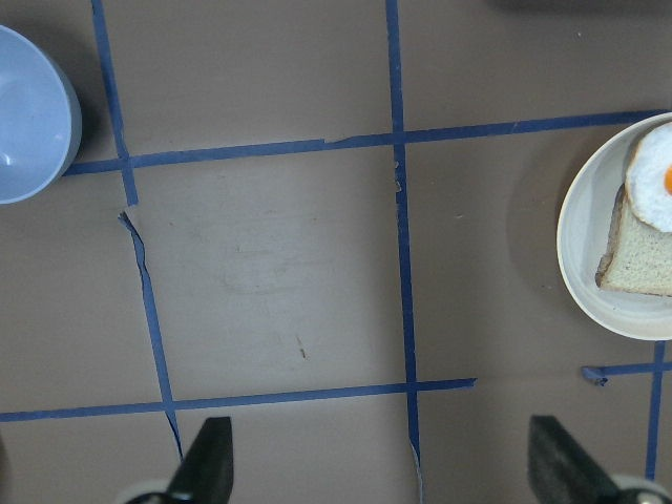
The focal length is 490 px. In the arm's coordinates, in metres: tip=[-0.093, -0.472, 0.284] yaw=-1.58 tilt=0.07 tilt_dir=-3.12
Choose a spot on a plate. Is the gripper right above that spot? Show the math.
Plate: at (635, 315)
Spot straight below the gripper: (353, 257)
Gap right in the image ≈ 0.259 m
Gap up in the image ≈ -0.058 m
Image right, in the arm's axes = (cos(yaw), sin(yaw)) = (cos(-1.58), sin(-1.58)) = (-0.009, -1.000)
Image up, in the arm's axes = (-sin(yaw), cos(yaw)) = (1.000, -0.009)
Move = gap right * image right + gap up * image up = 0.259 * (-0.009, -1.000) + (-0.058) * (1.000, -0.009) = (-0.060, -0.258) m
Goal = tip + move = (-0.093, -0.472) + (-0.060, -0.258) = (-0.153, -0.730) m
Distance to move = sqrt((-0.060)^2 + (-0.258)^2) = 0.265 m
Lined up (within 0.02 m)? 0.265 >= 0.02, so no
